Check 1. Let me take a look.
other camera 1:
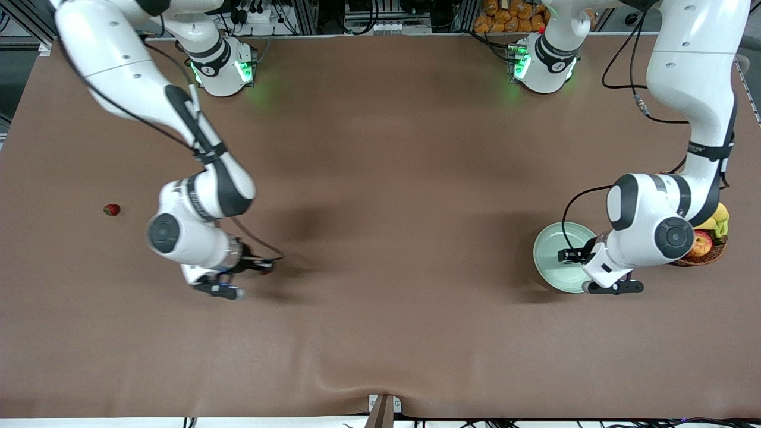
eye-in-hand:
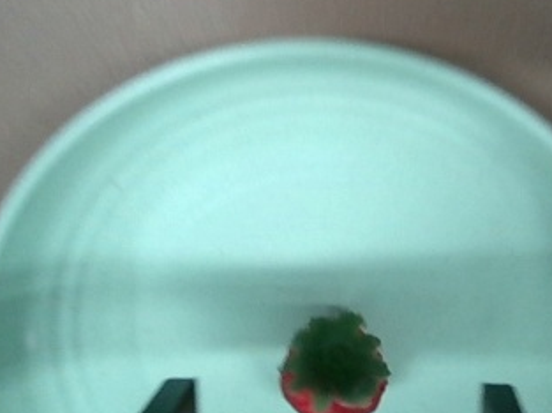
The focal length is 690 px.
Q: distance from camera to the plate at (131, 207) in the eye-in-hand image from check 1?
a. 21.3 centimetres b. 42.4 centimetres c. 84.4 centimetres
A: a
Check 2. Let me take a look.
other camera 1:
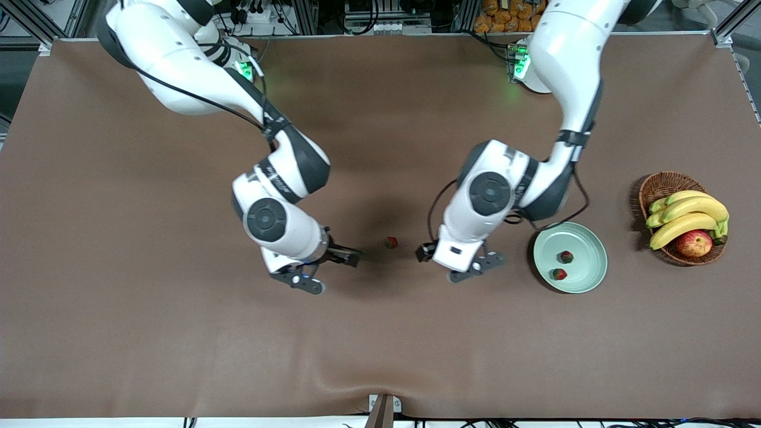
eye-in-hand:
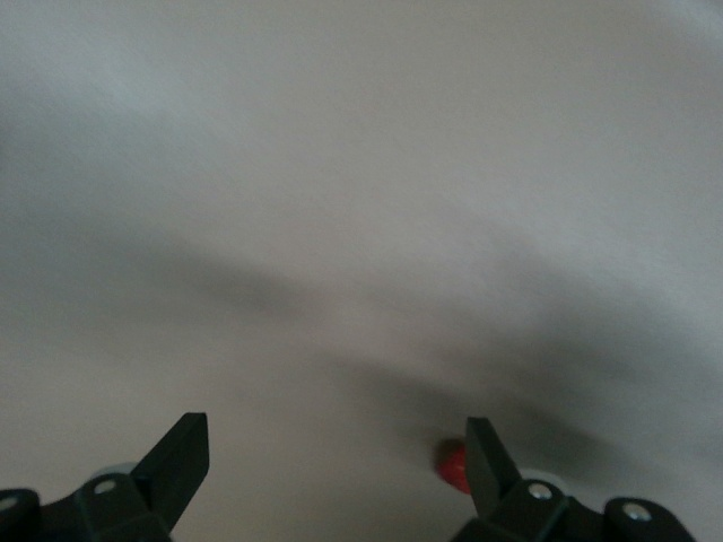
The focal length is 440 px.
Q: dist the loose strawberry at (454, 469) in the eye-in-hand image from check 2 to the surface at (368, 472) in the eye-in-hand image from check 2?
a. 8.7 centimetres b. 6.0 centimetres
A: b
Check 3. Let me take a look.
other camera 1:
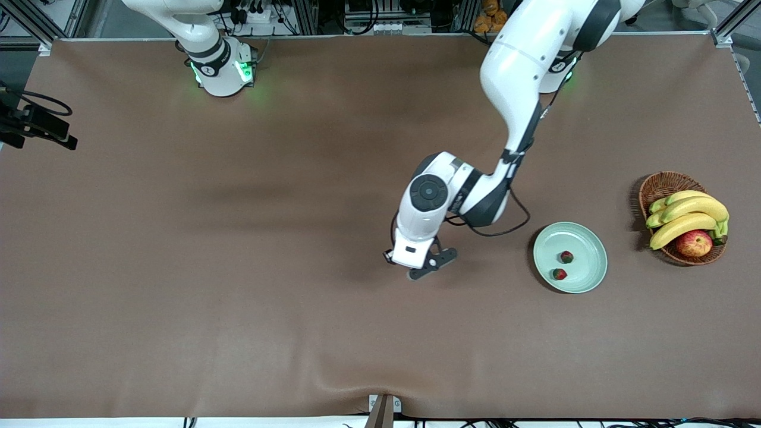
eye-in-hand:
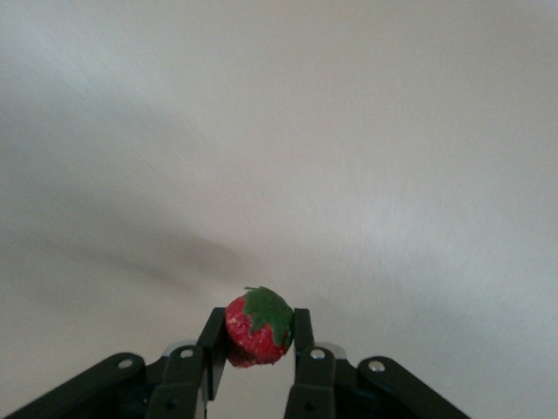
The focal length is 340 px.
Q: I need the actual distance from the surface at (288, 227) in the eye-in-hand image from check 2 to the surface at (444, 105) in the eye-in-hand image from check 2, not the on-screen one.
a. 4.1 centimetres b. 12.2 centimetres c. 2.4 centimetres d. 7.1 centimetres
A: b
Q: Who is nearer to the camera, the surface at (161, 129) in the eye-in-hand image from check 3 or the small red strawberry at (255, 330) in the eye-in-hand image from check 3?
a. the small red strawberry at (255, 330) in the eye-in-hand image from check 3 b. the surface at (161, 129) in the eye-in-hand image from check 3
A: a
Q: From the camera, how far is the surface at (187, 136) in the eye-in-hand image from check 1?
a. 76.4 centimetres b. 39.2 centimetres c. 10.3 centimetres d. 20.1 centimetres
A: d
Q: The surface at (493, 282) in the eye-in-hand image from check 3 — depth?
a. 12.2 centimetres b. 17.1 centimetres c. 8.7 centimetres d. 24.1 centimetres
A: d
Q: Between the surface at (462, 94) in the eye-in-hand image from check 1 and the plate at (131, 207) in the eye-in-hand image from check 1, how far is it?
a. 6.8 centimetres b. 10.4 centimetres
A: b
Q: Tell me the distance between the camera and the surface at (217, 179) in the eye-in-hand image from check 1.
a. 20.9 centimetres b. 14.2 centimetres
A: a
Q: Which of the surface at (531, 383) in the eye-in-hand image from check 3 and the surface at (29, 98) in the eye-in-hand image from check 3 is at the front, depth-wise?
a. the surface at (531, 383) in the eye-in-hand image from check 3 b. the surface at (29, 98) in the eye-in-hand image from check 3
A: b
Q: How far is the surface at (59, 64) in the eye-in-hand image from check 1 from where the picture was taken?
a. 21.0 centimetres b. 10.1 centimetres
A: a
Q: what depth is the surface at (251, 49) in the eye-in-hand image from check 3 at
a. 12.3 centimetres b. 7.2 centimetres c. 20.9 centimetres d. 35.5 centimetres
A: c
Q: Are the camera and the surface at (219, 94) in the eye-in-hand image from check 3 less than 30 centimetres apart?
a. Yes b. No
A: a
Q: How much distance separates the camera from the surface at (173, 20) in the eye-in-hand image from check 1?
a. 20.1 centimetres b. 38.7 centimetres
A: a
